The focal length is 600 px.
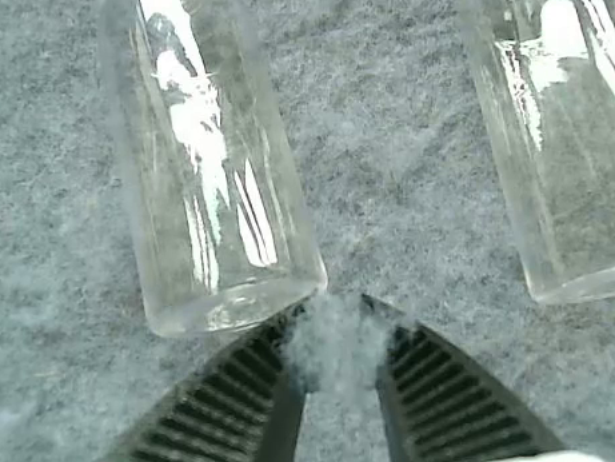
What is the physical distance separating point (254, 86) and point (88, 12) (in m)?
0.064

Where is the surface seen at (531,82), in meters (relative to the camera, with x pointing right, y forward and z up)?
(0.065, 0.171, 0.043)

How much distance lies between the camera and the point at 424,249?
6.36 inches

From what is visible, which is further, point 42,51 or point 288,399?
point 42,51

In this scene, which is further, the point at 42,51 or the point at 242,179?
the point at 42,51

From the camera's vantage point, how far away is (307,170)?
17.4 cm

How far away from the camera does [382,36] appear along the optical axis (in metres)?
0.183

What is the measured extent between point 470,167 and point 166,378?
0.328 ft

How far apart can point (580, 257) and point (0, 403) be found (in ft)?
0.519

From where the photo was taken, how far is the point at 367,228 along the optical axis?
16.6 cm

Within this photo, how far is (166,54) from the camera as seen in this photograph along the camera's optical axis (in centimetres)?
15.3

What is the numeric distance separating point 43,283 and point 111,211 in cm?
2.7

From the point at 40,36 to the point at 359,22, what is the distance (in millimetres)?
104

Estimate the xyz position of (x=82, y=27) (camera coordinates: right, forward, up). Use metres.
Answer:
(-0.073, 0.202, 0.066)

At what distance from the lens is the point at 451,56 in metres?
0.178

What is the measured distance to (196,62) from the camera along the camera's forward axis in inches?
6.06

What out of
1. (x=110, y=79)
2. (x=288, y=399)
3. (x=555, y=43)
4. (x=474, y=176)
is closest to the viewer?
(x=288, y=399)

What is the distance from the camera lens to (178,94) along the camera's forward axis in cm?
15.0

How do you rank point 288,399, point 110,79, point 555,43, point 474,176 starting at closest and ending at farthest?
1. point 288,399
2. point 555,43
3. point 474,176
4. point 110,79

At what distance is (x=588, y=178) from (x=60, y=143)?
0.155 m

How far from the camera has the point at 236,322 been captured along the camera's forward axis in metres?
0.161

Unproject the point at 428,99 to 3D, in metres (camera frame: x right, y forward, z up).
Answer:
(0.036, 0.175, 0.039)

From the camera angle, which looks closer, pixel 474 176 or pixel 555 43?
pixel 555 43
